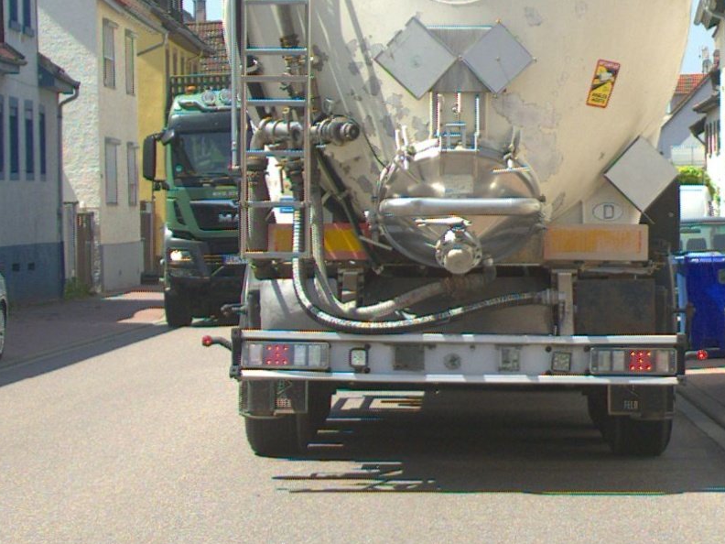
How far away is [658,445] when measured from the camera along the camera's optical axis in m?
18.1

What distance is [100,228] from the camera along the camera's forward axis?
6759 cm

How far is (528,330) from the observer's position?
53.1 feet

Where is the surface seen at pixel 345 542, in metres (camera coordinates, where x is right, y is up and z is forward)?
(-0.07, -1.18, 13.86)

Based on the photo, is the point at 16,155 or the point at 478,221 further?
the point at 16,155

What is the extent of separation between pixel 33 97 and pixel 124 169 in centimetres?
1499

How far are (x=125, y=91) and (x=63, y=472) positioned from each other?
176 feet

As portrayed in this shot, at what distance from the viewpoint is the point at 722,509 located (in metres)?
15.3

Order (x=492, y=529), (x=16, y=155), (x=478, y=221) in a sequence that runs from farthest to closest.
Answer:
(x=16, y=155), (x=478, y=221), (x=492, y=529)

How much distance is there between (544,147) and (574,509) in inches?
71.6

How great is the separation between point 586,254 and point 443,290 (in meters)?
0.78

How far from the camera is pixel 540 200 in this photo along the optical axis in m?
15.9

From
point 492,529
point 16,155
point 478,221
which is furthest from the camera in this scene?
point 16,155

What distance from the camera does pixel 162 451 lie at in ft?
64.3

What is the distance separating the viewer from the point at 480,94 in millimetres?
15706

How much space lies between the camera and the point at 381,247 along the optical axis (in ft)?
53.7

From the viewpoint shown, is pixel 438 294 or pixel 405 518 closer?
pixel 405 518

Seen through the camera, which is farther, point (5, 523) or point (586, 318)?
point (586, 318)

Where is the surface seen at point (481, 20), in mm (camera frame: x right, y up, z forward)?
(593, 1250, 15694)

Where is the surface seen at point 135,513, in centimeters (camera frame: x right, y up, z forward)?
(-111, -117, 1540)

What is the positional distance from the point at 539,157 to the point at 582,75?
490mm

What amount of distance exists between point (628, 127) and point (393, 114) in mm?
1256

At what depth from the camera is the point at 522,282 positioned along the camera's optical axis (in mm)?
18546
